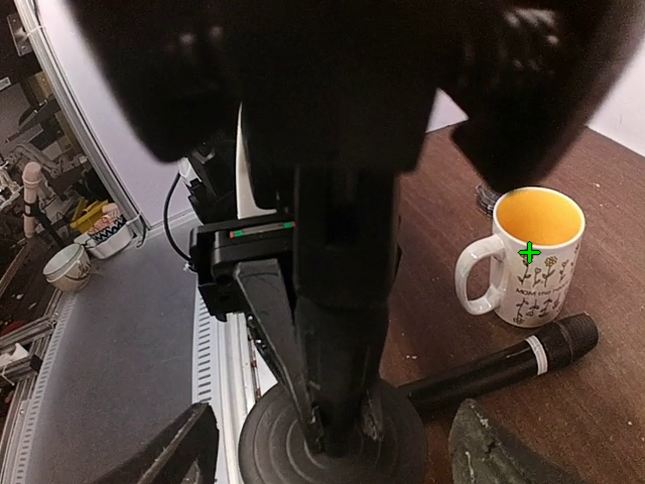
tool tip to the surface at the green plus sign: 228 millimetres
